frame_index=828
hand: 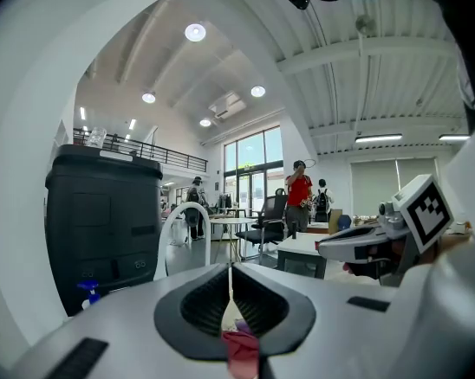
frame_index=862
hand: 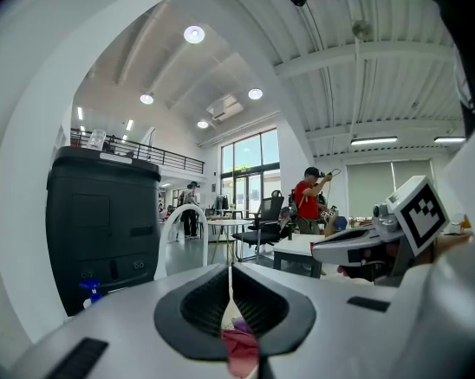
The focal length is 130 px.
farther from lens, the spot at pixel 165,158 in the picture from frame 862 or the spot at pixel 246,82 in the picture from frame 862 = spot at pixel 165,158 in the picture from frame 862
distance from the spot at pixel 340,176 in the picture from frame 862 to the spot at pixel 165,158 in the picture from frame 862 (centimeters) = 688
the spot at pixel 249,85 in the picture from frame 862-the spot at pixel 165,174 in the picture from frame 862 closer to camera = spot at pixel 249,85 in the picture from frame 862
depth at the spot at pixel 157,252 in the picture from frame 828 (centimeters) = 53
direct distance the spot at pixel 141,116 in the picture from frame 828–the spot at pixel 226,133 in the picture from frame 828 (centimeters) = 379
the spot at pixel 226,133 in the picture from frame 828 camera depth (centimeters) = 598
